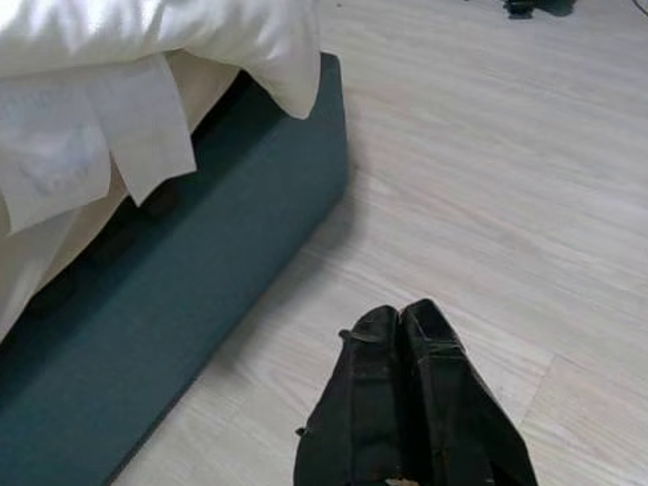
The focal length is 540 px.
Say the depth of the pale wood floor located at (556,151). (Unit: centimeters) 73 centimeters
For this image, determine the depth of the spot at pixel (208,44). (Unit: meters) 0.32 meters
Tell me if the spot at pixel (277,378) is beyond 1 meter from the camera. Nope
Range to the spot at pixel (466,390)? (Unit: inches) 3 inches
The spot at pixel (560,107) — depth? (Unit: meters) 0.77 meters
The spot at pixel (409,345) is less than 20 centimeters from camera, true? Yep
